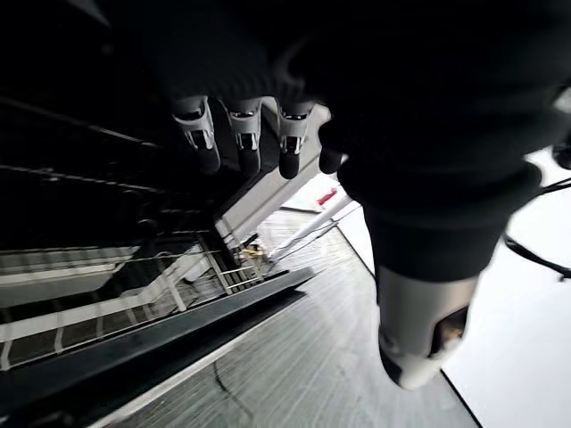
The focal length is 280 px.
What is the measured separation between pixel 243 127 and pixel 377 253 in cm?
11.3

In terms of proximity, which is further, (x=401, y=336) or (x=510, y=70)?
(x=401, y=336)

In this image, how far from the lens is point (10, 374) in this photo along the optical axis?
0.374 ft

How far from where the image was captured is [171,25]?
61 mm

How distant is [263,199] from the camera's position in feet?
2.053

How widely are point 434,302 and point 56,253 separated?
47.8 centimetres

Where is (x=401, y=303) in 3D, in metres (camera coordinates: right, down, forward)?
(0.031, 0.021, 0.077)

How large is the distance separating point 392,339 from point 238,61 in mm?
90

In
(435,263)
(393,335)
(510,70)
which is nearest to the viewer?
(510,70)

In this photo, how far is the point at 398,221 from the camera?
6.2 centimetres

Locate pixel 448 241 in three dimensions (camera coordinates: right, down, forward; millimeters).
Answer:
(35, 3, 61)

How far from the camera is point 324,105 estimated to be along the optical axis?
6.9 centimetres

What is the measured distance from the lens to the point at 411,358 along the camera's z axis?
0.086 metres

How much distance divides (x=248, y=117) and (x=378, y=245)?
0.110 metres

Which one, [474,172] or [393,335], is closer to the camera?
[474,172]

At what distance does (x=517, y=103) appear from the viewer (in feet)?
0.154

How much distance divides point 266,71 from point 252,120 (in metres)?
0.088

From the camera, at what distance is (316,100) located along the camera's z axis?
0.067 meters

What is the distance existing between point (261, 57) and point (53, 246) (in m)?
0.448

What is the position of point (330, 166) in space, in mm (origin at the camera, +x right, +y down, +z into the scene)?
(24, -37, 166)

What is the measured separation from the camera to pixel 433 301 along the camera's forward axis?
0.071m

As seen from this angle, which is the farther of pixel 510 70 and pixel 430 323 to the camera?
pixel 430 323

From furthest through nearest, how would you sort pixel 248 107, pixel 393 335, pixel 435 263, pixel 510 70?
pixel 248 107 → pixel 393 335 → pixel 435 263 → pixel 510 70
